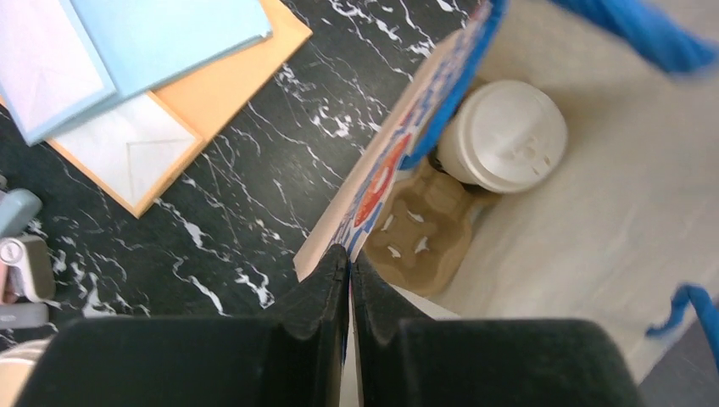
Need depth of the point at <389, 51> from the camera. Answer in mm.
Estimated at 402 millimetres.

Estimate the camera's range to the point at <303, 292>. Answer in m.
The point at <303, 292> sits about 0.092 metres away.

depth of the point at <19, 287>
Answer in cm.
34.7 centimetres from the camera.

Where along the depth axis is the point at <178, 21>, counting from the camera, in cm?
Looks like 36.2 centimetres.

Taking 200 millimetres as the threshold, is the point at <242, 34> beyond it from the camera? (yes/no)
yes

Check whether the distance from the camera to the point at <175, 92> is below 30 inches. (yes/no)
yes

